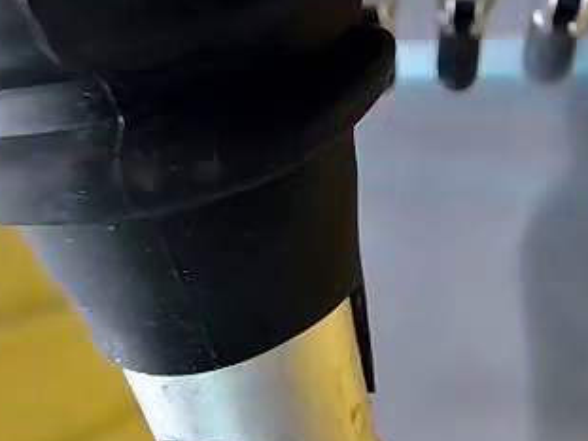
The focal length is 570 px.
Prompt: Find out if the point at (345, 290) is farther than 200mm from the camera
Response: No

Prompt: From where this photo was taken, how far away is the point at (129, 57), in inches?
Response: 2.1in or so.

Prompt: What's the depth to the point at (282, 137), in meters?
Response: It's about 0.060m away.

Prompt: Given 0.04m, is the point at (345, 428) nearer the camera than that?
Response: No

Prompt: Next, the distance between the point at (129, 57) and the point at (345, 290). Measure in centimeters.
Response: roughly 4.7cm

